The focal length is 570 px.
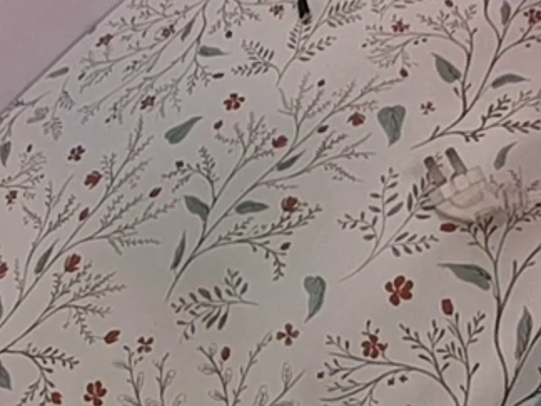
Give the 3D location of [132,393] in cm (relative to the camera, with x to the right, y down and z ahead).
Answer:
(-8.3, 11.6, 32.8)

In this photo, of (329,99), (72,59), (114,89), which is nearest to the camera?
(329,99)

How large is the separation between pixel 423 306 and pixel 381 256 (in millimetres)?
40

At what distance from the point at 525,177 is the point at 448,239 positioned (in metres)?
0.064

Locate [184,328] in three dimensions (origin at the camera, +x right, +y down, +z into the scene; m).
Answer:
(-0.053, 0.077, 0.343)

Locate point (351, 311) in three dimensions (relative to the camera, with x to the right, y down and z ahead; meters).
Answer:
(0.046, 0.061, 0.316)

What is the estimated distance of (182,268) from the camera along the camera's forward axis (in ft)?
1.202

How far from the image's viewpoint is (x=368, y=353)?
300mm

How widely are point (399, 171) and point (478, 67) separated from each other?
0.340ft

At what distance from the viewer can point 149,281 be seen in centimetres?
36.9

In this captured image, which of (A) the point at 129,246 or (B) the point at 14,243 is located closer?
(A) the point at 129,246

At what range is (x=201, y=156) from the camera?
1.358ft

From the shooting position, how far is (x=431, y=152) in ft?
1.167

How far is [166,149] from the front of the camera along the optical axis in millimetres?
429

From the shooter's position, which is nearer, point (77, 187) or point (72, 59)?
point (77, 187)

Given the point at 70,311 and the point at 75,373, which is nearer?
the point at 75,373

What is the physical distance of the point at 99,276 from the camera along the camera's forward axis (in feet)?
1.259

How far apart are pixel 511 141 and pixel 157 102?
0.277 metres

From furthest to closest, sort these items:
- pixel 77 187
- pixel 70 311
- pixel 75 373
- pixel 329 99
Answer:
pixel 77 187, pixel 329 99, pixel 70 311, pixel 75 373

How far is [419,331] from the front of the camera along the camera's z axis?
29.8 cm

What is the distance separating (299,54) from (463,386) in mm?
279

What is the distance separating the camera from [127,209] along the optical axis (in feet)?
1.340

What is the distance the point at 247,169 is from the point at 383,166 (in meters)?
0.094
